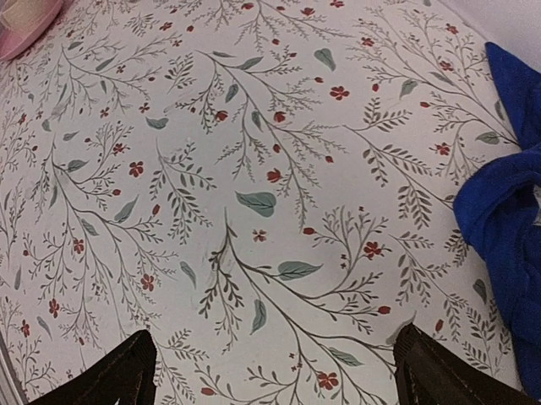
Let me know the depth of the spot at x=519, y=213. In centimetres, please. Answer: 17
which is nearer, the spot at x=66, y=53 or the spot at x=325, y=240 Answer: spot at x=325, y=240
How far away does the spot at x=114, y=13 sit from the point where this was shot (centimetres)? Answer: 33
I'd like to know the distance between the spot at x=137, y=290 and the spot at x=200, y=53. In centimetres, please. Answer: 25
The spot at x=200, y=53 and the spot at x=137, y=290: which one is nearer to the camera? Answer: spot at x=137, y=290
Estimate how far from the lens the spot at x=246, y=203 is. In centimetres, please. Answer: 23
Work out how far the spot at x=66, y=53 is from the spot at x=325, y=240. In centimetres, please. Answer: 45
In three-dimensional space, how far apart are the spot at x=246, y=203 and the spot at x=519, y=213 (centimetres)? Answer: 22
